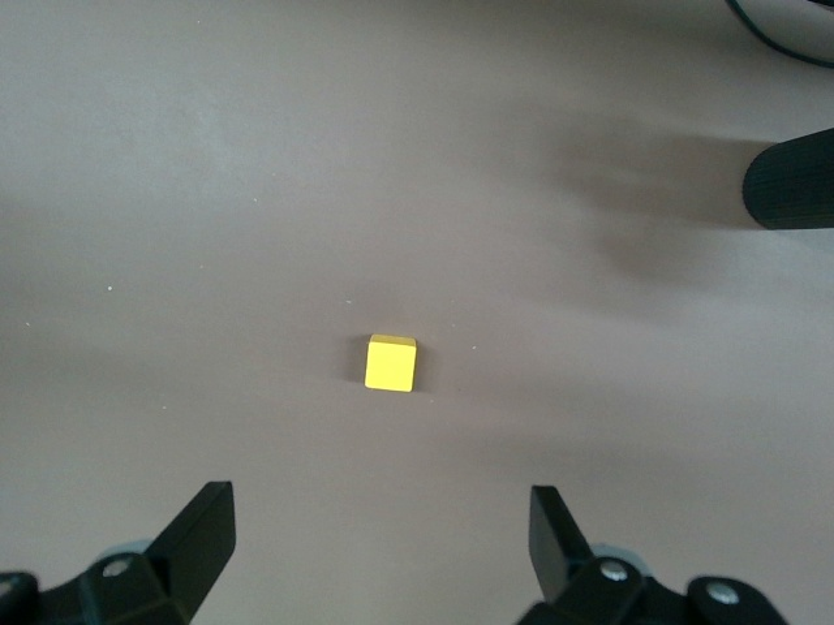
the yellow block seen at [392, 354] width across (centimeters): 4.7
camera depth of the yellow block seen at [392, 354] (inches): 20.7
